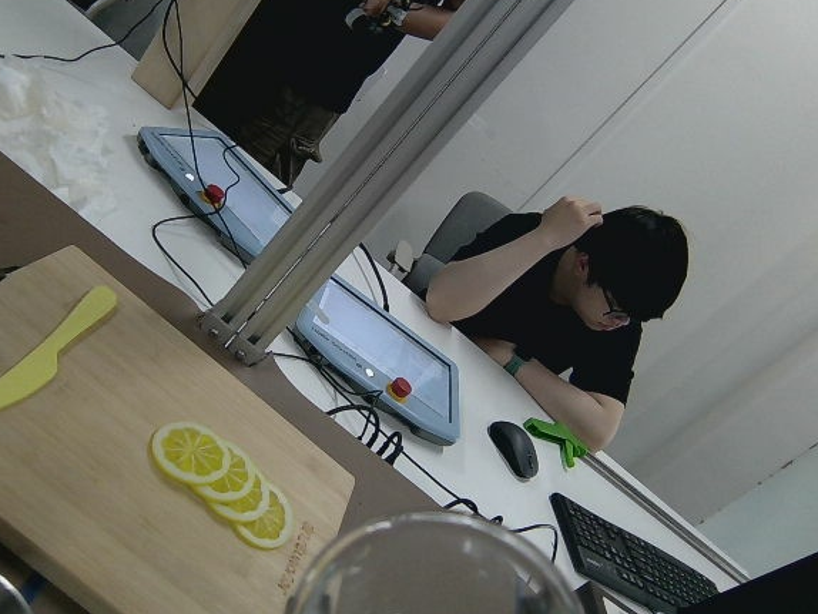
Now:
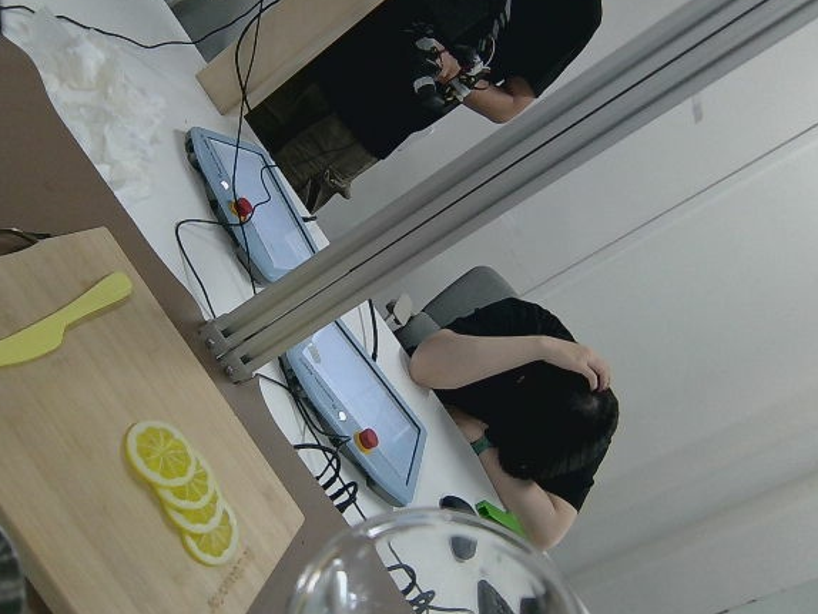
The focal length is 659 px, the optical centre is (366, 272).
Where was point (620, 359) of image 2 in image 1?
hidden
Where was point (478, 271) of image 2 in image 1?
[467, 199]
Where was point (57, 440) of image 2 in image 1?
[80, 467]
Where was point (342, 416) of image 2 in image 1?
[369, 372]
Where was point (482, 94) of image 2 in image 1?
[419, 15]
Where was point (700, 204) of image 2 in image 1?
[669, 72]
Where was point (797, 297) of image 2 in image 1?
[787, 138]
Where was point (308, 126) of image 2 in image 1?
[259, 98]
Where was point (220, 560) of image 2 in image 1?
[279, 541]
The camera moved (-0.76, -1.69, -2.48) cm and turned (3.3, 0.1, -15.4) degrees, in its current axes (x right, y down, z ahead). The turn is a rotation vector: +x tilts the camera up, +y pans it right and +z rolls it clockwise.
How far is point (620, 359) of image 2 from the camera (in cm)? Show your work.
In image 1: hidden, so can't triangulate
Estimated depth ~ 247.5 cm
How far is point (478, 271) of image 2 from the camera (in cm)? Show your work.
In image 1: (467, 199)
Lens distortion: small
Corrected for the turn = (467, 199) rotated by (-3.3, -0.1, 15.4) degrees = (476, 266)
Parallax in y = 266 - 271 = -5 px, too small to triangulate
Estimated depth ~ 194.7 cm
